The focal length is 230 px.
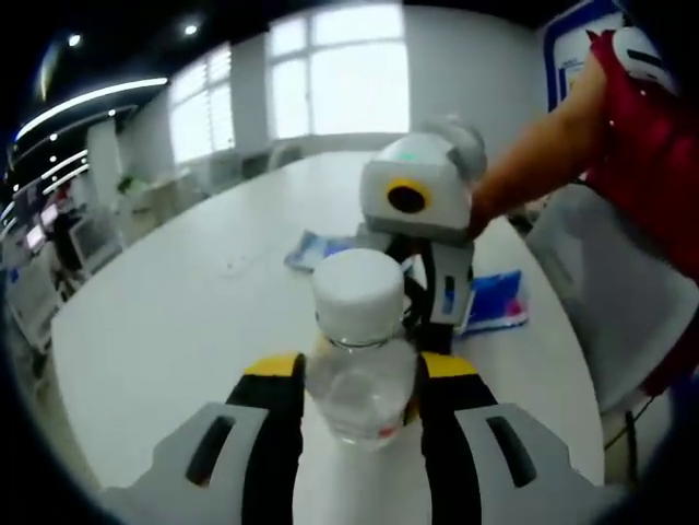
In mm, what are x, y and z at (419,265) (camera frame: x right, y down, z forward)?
(105, 13, 391)

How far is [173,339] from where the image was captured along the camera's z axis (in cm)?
23.7

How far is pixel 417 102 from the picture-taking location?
6.462 ft

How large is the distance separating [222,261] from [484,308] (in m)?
0.47

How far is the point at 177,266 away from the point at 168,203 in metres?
2.94

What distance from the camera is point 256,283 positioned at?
35.3cm

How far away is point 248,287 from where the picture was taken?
346 mm

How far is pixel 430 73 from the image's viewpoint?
1749 mm

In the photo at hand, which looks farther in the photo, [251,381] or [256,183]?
[256,183]

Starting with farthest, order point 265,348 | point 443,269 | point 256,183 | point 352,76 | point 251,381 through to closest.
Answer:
point 352,76
point 256,183
point 265,348
point 443,269
point 251,381

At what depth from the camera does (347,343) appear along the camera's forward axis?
8.5cm

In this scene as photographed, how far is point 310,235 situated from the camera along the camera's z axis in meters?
0.44

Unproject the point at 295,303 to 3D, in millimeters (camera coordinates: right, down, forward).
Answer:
(-89, 65, 314)

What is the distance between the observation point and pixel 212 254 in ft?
1.45

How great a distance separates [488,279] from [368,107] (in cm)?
249.9

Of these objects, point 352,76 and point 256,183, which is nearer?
point 256,183
